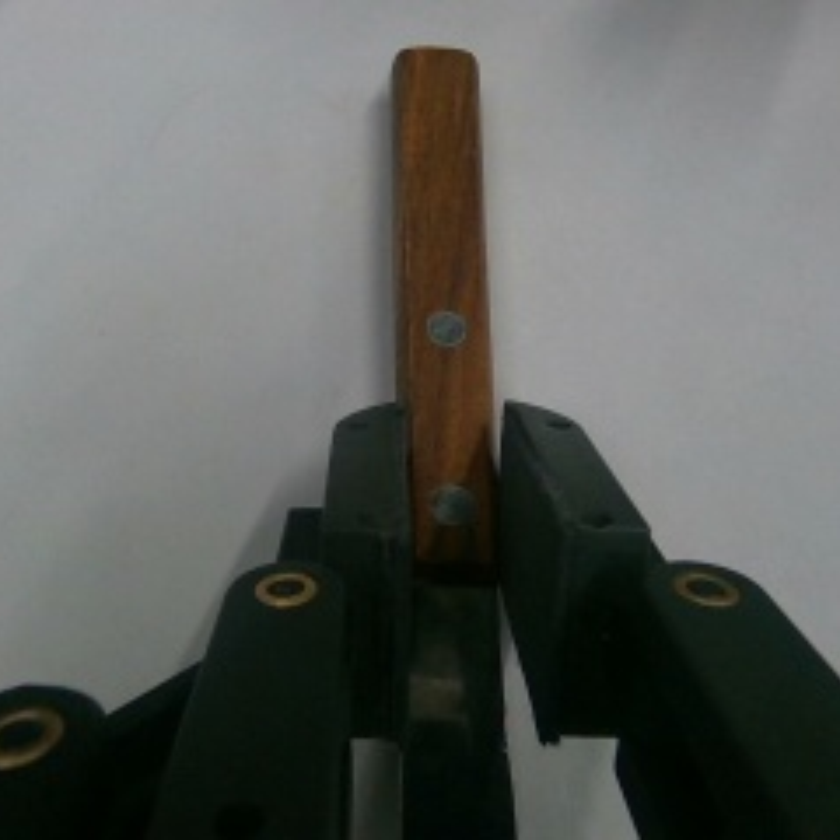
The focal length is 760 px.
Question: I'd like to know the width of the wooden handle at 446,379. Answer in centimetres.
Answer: 1.2 cm

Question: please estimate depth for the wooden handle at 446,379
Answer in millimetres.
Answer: 96 mm

